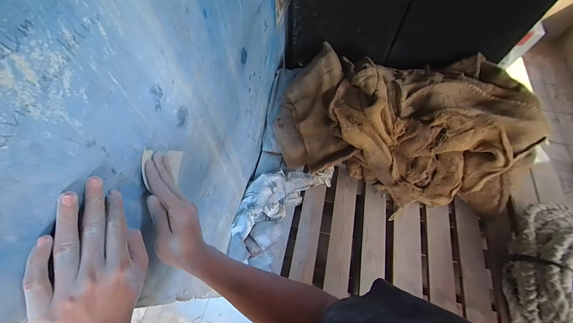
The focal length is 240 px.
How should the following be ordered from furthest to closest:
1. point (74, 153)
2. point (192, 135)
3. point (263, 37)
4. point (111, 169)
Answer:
point (263, 37) > point (192, 135) > point (111, 169) > point (74, 153)

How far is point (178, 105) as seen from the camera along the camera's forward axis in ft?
1.331

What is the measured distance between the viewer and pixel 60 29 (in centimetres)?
21.2

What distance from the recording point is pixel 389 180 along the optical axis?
2.917ft

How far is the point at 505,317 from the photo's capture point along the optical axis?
2.497 feet

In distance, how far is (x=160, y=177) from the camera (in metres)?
0.359

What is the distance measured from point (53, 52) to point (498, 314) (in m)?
1.216

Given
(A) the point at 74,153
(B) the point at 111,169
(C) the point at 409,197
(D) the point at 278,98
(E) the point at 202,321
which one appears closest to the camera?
(A) the point at 74,153

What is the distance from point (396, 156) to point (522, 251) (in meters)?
0.454

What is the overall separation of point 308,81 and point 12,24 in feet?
2.696

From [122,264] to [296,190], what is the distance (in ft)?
2.424

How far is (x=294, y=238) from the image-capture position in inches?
35.06

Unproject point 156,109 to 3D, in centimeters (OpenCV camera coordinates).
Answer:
(-18.8, -7.6, 35.1)

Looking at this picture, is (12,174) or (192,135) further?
(192,135)

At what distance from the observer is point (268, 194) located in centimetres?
91.0

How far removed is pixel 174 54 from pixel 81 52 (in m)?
0.149

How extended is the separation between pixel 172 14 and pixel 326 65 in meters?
0.666

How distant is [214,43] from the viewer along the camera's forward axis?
1.582 feet

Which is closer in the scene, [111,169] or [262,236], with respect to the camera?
[111,169]

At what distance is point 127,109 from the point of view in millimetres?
300

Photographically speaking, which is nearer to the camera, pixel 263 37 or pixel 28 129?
pixel 28 129

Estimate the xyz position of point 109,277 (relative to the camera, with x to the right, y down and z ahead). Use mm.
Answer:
(-180, 118, 246)

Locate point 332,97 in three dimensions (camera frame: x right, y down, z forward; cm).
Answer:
(16.4, -23.0, 86.4)
